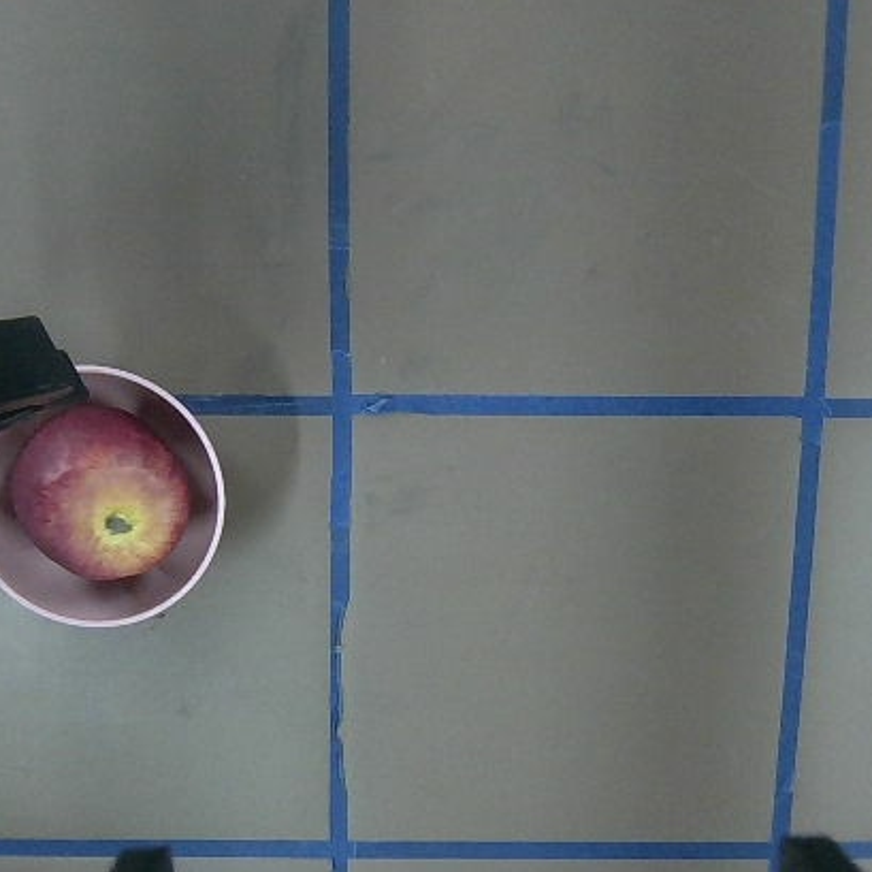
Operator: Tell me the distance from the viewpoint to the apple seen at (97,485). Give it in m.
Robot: 0.445 m
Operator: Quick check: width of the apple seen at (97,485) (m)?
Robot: 0.081 m
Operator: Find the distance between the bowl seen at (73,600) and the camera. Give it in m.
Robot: 0.473 m
